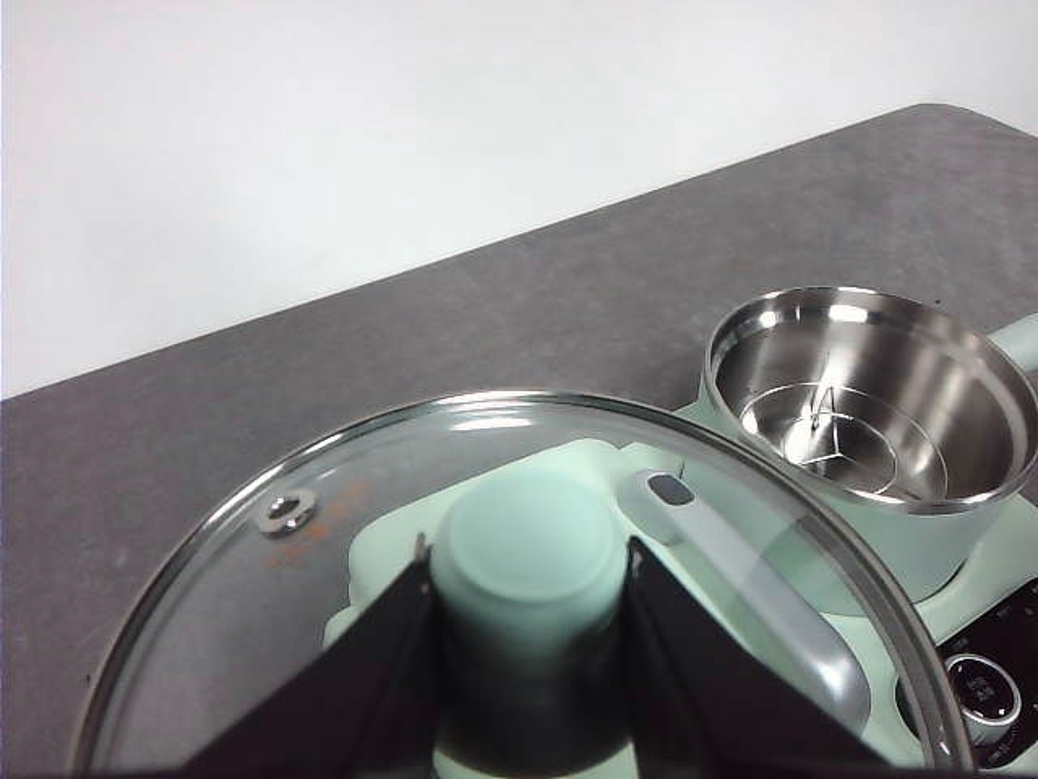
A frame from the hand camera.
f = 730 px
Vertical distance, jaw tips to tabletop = 29 centimetres
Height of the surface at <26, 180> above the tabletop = 16 centimetres
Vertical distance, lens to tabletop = 39 centimetres
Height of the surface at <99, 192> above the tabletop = 14 centimetres
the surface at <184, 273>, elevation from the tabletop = 6 centimetres
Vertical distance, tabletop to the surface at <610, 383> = 0 centimetres
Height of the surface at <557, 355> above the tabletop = 0 centimetres
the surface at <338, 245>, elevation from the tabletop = 4 centimetres
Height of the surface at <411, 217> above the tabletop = 5 centimetres
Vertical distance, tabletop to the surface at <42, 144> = 18 centimetres
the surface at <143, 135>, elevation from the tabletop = 17 centimetres
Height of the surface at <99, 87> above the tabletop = 21 centimetres
